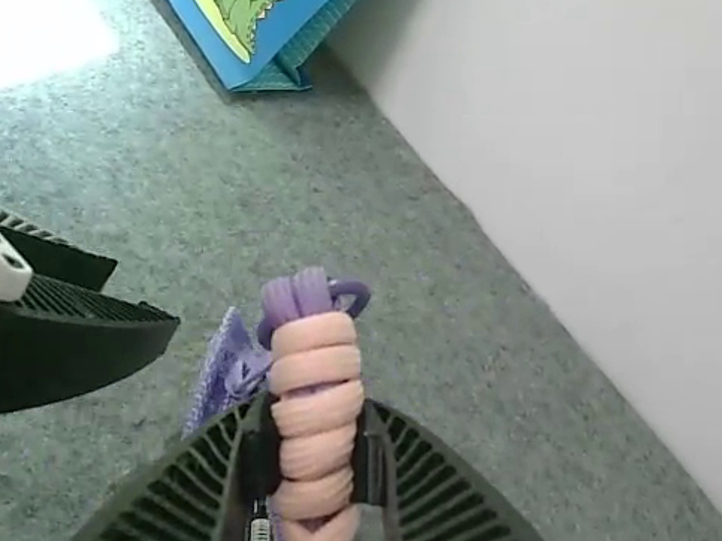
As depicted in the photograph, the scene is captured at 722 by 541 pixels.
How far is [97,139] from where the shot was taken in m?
0.48

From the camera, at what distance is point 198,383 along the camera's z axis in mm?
391

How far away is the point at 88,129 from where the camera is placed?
0.48 m

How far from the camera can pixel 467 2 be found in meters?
0.54

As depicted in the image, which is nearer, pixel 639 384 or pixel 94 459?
pixel 94 459

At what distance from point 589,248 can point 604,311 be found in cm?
5.0

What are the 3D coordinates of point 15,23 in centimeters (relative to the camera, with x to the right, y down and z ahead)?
(-26.3, -18.9, 52.1)

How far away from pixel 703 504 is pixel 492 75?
35.5 cm

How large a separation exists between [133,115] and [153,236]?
0.12 m

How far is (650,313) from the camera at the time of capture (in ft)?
1.61

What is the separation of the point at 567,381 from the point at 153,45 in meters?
0.43

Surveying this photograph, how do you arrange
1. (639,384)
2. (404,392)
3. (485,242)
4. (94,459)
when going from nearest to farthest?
(94,459) < (404,392) < (639,384) < (485,242)

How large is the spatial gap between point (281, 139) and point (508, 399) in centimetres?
27.2

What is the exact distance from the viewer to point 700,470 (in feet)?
1.61

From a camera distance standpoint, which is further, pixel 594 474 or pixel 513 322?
pixel 513 322

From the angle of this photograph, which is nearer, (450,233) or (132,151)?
(132,151)

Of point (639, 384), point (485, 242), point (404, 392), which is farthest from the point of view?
point (485, 242)

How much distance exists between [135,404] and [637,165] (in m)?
0.36

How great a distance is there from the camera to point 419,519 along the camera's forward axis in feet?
0.30

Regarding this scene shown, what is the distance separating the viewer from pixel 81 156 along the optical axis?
46.3cm

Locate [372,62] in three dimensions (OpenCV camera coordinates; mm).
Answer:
(11, -192, 625)

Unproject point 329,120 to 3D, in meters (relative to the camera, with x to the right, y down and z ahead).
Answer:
(-0.027, -0.131, 0.592)

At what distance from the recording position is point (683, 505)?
47.1cm
